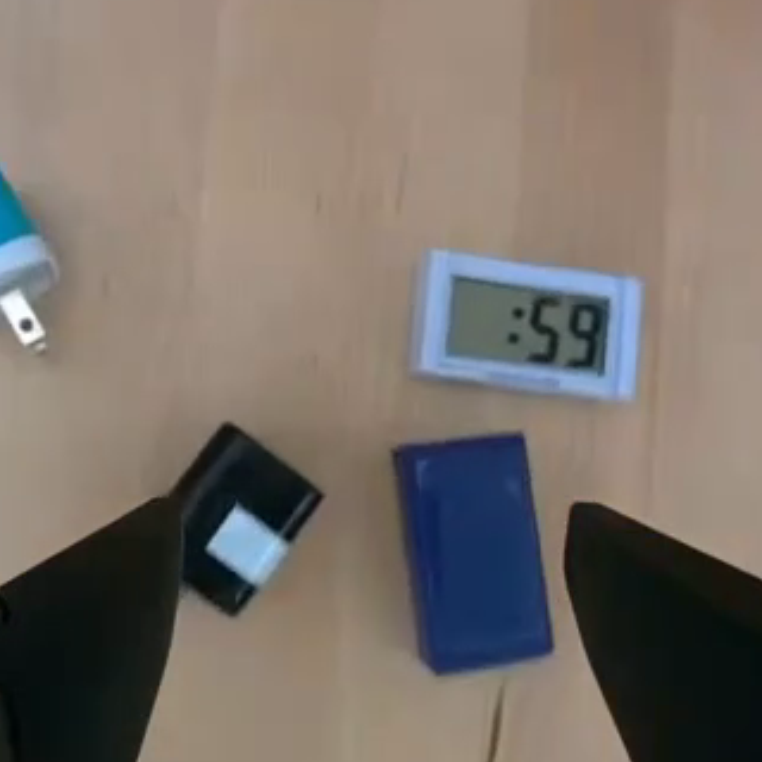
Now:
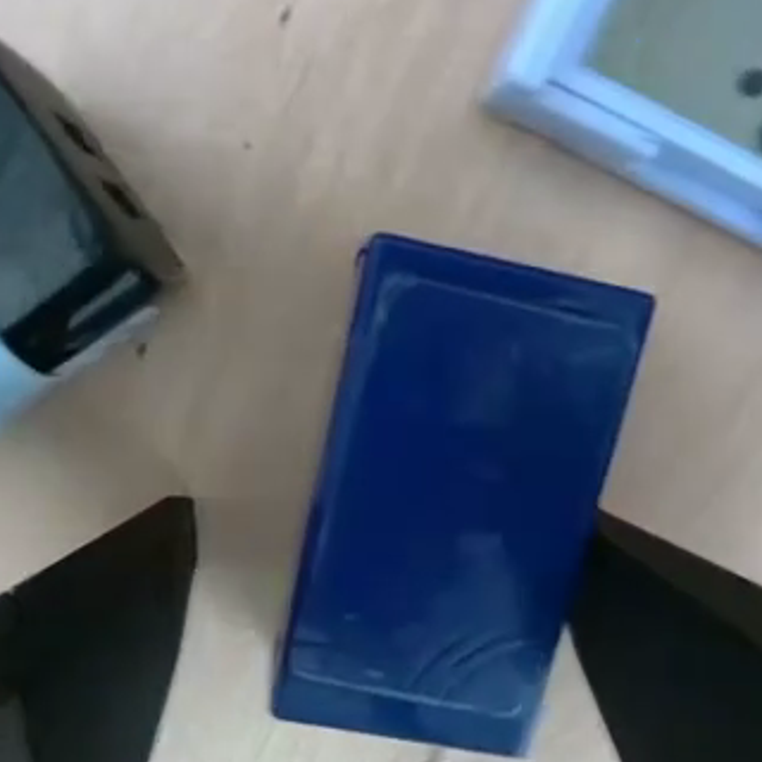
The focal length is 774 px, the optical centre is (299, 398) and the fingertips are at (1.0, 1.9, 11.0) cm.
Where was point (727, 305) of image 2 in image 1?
[545, 423]
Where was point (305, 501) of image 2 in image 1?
[406, 575]
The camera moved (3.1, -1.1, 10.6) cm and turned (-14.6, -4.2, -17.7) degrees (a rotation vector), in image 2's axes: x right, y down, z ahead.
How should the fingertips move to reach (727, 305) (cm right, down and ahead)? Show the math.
In image 1: (545, 423)
Lens distortion: small
With the camera's turn undone = (545, 423) rotated by (14.6, 4.2, 17.7) degrees = (623, 311)
Shift in x = 623 − 727 = -104 px
Pixels from centre = 623 − 299 = 324 px
Depth = (focal length × move right − pixels from centre × move ahead) / shift = (774 × 3.1 − 324 × 10.6) / (-104) = (2399.4 − 3434.4) / (-104) = -1035 / (-104) = 10.0 cm
Right of the camera = (x − centre x) × depth / focal length = (727 − 299) × 10.0 / 774 = 5.5 cm
Down from the camera = (y − centre y) × depth / focal length = (305 − 398) × 10.0 / 774 = -1.2 cm
Offset = (right, down, depth) − fingertips = (5.5, -1.2, 10.0) − (1.0, 1.9, 11.0) = (4.5, -3.1, -1.0) cm
Between the fingers? no
